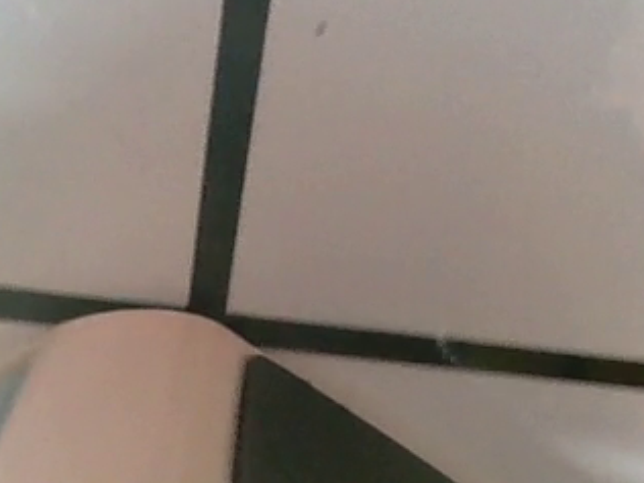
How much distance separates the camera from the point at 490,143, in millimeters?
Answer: 78
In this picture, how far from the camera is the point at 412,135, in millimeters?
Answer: 77
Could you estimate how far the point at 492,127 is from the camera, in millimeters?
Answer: 77
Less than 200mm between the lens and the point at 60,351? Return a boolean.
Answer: True
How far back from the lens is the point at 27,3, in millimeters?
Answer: 69
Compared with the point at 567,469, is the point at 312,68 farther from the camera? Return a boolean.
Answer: False
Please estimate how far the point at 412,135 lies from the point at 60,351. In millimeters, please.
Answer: 39
